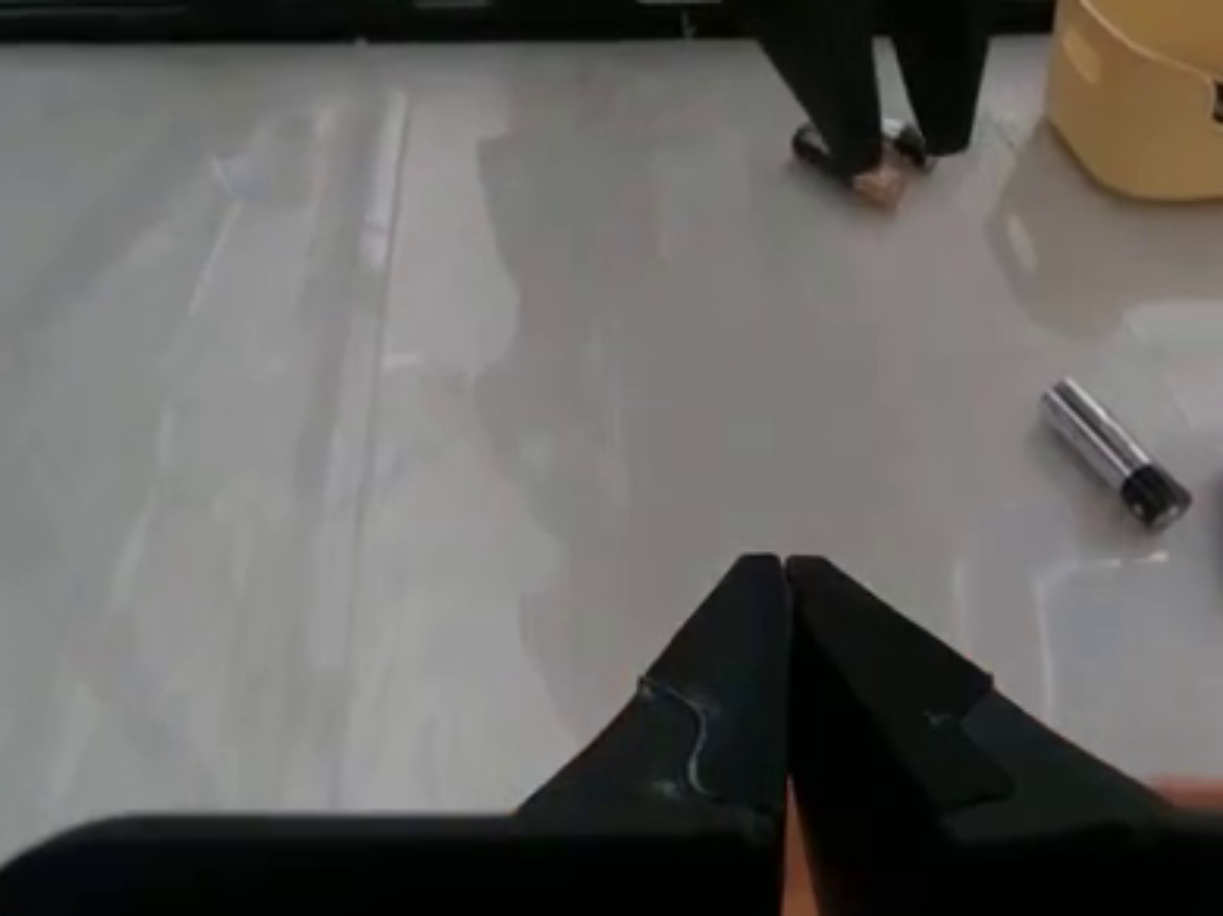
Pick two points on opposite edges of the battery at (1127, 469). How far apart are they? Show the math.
Actual size ≈ 5.2 cm
Edge pixels: (1048, 390), (1177, 519)
Apparent size = √((1177 - 1048)² + (519 - 390)²) = 182 px
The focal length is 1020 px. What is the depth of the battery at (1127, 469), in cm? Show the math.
Depth = focal length × actual size / apparent size = 1020 × 5.2 / 182 = 29.1 cm
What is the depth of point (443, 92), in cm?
44.4
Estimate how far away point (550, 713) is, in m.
0.24
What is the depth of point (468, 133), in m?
0.42
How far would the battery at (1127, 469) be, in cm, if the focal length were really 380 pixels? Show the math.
Depth = focal length × actual size / apparent size = 380 × 5.2 / 182 = 10.9 cm
